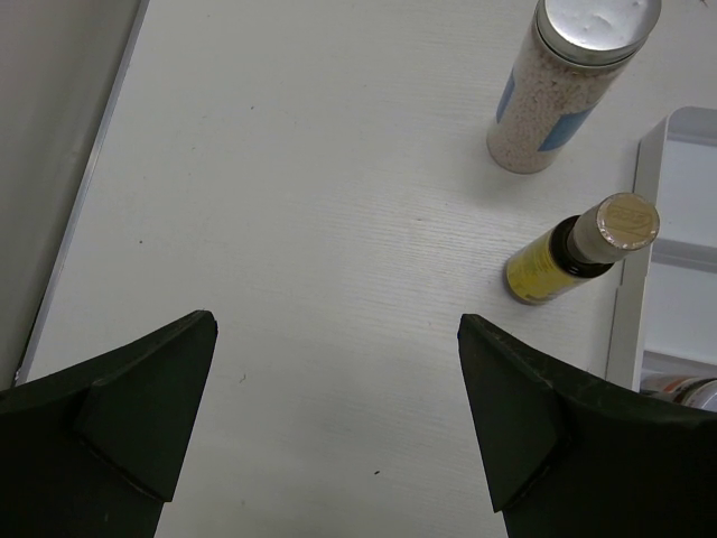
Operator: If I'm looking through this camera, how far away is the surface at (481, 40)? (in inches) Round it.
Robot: 15
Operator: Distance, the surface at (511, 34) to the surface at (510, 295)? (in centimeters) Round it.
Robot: 23
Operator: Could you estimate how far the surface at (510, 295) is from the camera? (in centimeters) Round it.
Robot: 34
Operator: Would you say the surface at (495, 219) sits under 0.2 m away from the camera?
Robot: no
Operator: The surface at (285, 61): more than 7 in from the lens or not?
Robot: yes
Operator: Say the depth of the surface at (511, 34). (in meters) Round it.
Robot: 0.38
